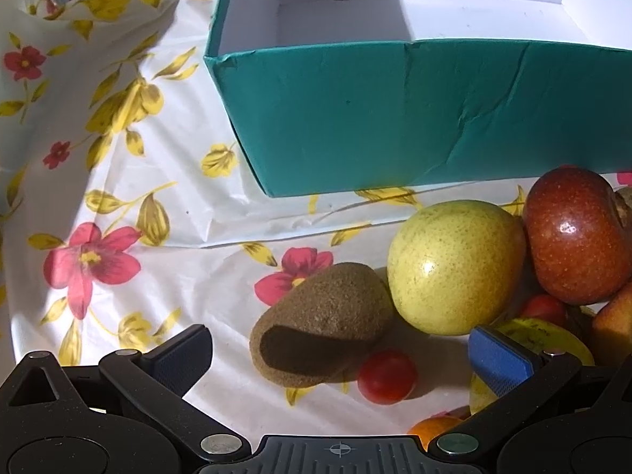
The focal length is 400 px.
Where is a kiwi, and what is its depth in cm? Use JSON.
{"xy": [324, 321], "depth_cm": 16.3}
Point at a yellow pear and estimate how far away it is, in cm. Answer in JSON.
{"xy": [453, 265], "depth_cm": 15.6}
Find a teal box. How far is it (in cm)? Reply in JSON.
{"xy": [445, 112], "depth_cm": 16.9}
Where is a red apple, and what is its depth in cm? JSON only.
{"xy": [578, 236], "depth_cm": 15.3}
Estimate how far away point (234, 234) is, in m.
0.22
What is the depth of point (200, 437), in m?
0.06
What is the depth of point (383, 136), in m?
0.18
